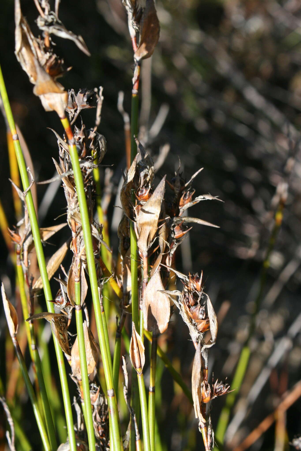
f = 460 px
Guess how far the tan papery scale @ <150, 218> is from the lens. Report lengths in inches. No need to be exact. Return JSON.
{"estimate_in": 6}

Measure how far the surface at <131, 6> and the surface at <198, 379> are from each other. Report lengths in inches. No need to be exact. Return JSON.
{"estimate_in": 6}

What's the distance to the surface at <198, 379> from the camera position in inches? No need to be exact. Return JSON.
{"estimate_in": 7}

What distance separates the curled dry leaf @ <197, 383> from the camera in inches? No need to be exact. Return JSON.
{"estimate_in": 7}

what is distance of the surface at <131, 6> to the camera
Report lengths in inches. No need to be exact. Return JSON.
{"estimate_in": 7}

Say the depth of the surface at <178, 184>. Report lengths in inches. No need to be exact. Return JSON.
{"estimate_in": 7}

